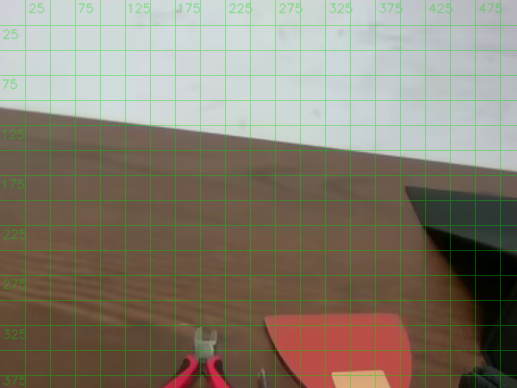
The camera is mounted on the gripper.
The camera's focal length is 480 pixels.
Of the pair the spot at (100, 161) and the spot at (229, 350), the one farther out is the spot at (100, 161).
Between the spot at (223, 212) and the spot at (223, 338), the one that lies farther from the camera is the spot at (223, 212).
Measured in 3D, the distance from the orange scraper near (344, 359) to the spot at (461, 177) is 14.2 inches.
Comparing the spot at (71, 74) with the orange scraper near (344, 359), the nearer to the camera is the orange scraper near (344, 359).
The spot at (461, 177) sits 22.9 inches from the camera.
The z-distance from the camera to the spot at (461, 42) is 21.4 inches.
